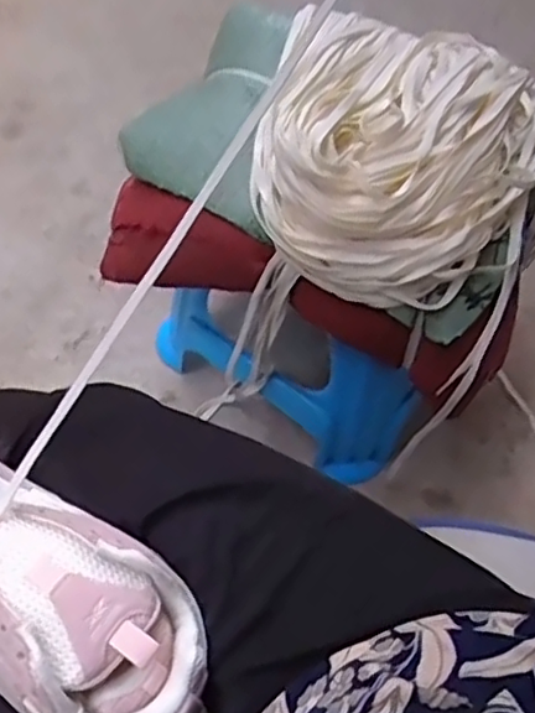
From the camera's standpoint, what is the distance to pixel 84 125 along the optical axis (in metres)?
1.040

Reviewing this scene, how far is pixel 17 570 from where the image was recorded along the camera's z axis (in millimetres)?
401

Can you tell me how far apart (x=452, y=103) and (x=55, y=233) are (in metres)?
0.586

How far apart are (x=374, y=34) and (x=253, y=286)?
0.266m

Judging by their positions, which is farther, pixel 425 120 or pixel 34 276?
pixel 34 276

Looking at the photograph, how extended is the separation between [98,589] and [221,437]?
13.8cm

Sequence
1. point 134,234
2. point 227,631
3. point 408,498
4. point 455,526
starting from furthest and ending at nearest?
point 408,498
point 134,234
point 455,526
point 227,631

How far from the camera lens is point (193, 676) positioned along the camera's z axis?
0.401 metres

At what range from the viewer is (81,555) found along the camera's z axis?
407mm

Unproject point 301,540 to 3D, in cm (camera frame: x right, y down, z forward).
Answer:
(1.9, 10.4, 42.0)

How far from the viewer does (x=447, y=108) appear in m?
0.615

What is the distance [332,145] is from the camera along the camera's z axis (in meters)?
0.583

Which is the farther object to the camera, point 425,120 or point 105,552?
point 425,120

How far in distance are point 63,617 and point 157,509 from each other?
85 mm

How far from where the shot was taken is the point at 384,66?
2.183ft

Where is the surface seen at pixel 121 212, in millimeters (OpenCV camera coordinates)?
(-134, -133, 701)

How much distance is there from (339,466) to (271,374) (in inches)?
5.78

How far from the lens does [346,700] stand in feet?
1.088

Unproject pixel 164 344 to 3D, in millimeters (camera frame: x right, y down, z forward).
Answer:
(-129, -14, 937)

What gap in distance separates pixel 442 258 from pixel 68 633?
15.02 inches

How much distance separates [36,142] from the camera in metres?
1.072

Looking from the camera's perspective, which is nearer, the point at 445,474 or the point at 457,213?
the point at 457,213

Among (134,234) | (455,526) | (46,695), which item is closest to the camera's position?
(46,695)
